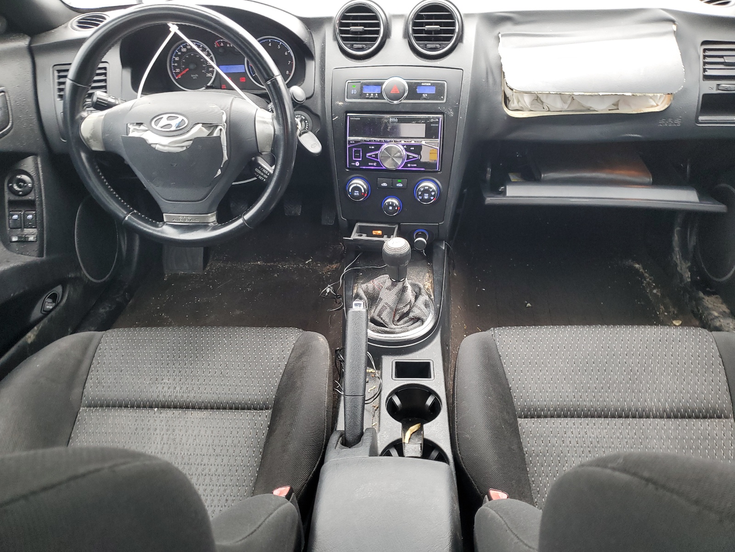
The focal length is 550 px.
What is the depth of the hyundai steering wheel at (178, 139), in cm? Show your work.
Endpoints: (182, 4), (182, 246)
Physical span ≈ 40.5 cm
Span in the image = 246 - 4 = 242 px
Distance = focal length × physical span / span in the image = 550 × 40.5 / 242 = 92.0 cm
